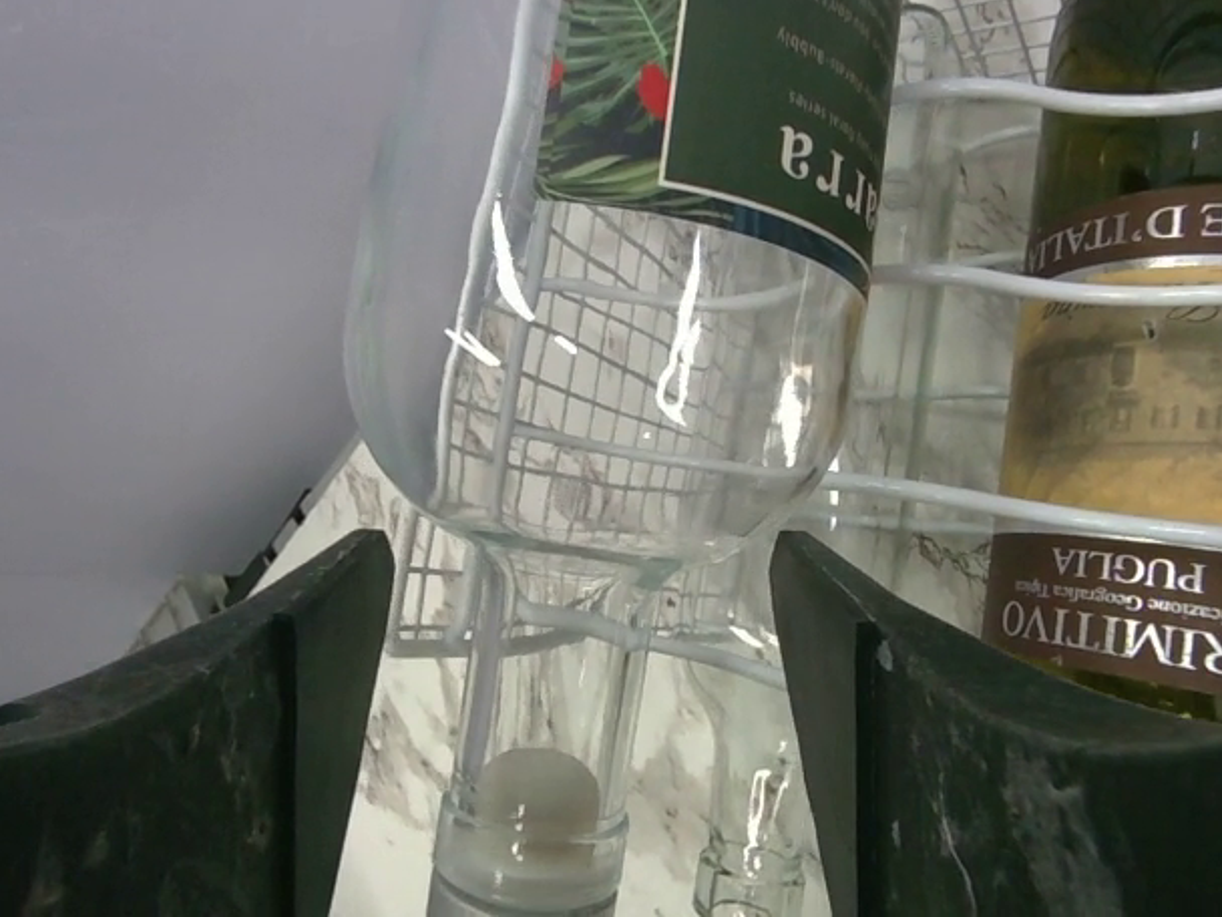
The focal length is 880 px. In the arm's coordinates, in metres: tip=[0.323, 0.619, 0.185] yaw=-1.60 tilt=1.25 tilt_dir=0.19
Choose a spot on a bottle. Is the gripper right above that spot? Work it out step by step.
Bottle: pixel (1194, 413)
Spot straight below the gripper: (585, 550)
Gap right in the picture: about 0.092 m
Gap up in the picture: about 0.030 m
Picture right, in the arm's axes = (cos(yaw), sin(yaw)) = (cos(-1.60), sin(-1.60)) = (-0.029, -1.000)
Picture up, in the arm's axes = (-sin(yaw), cos(yaw)) = (1.000, -0.029)
Move = gap right * picture right + gap up * picture up = 0.092 * (-0.029, -1.000) + 0.030 * (1.000, -0.029) = (0.027, -0.093) m
Goal = tip + move = (0.323, 0.619) + (0.027, -0.093) = (0.350, 0.526) m
Distance to move = sqrt(0.027^2 + (-0.093)^2) = 0.097 m
Lined up (within 0.02 m)? 0.097 >= 0.02, so no
